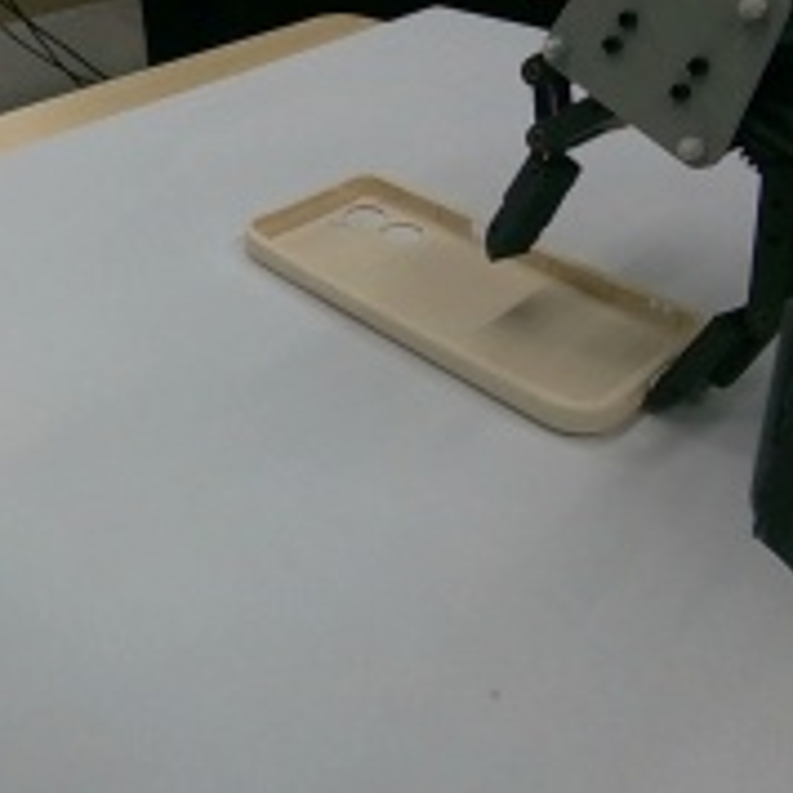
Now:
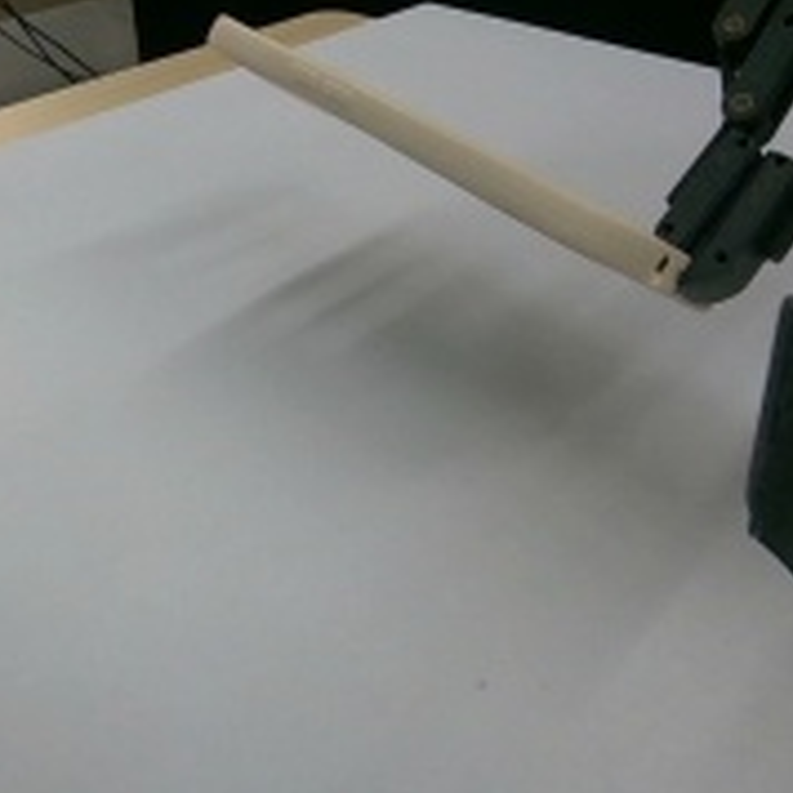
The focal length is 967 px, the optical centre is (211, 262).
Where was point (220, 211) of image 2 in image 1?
[228, 215]
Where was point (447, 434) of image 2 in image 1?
[457, 439]
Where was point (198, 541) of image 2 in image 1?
[207, 546]
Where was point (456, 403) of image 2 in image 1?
[466, 408]
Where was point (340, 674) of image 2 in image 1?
[350, 682]
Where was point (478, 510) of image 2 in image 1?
[489, 516]
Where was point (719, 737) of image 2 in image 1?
[733, 746]
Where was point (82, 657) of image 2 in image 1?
[91, 663]
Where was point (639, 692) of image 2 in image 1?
[651, 701]
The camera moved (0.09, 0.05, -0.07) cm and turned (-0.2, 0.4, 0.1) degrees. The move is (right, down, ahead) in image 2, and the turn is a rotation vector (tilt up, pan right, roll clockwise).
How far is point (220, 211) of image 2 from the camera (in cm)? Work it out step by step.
In image 1: (228, 215)
Lens distortion: small
Corrected for the turn = (228, 215) rotated by (0.2, -0.4, -0.1) degrees = (221, 212)
Disparity in x = 221 - 220 = 1 px, too small to triangulate
Estimated depth ≈ 43.9 cm
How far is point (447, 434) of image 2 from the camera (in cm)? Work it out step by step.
In image 1: (457, 439)
Lens distortion: small
Corrected for the turn = (457, 439) rotated by (0.2, -0.4, -0.1) degrees = (450, 435)
Disparity in x = 450 - 447 = 3 px, too small to triangulate
Estimated depth ≈ 30.5 cm
